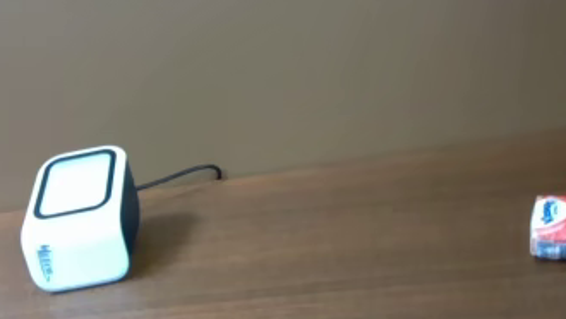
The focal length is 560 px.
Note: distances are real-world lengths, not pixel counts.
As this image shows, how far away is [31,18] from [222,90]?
0.212 meters

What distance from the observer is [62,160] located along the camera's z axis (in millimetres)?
540

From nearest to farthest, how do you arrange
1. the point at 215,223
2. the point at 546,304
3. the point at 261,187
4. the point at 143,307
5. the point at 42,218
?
1. the point at 546,304
2. the point at 143,307
3. the point at 42,218
4. the point at 215,223
5. the point at 261,187

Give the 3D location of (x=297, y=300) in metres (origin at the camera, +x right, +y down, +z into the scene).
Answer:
(0.011, 0.107, 0.417)

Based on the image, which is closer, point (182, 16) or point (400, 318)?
point (400, 318)

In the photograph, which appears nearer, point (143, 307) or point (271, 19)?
point (143, 307)

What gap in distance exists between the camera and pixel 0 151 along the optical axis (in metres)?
0.647

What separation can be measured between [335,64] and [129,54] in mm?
219

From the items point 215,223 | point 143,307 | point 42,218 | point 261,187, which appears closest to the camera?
point 143,307

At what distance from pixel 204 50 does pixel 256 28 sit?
6.0cm

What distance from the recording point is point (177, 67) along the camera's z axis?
0.600m

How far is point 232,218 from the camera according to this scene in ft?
1.817

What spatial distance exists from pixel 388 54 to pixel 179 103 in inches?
9.12

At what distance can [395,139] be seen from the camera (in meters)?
0.624

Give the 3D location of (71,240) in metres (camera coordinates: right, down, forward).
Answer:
(-0.179, 0.069, 0.466)

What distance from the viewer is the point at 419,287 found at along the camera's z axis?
0.407 meters

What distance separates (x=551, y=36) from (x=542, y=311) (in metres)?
0.326

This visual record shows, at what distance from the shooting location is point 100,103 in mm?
619

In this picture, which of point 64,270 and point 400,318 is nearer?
point 400,318

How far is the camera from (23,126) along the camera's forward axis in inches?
24.92

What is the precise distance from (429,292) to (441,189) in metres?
0.157

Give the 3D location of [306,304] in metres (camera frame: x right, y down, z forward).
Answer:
(0.017, 0.108, 0.411)

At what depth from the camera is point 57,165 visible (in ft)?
1.760
